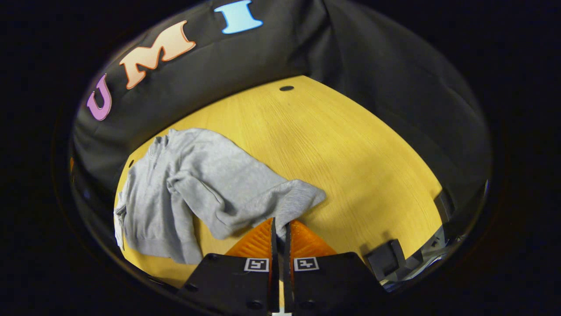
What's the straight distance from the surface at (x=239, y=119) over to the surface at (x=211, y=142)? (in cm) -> Roughly 11.1 cm.
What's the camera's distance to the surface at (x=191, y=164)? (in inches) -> I'd estimate 10.9 in.
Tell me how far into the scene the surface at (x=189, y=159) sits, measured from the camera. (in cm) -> About 28.6 cm.
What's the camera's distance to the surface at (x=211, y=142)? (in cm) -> I'd say 32.4 cm.
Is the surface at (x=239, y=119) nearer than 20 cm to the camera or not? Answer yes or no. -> No.
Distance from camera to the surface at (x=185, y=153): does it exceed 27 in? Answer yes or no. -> No.
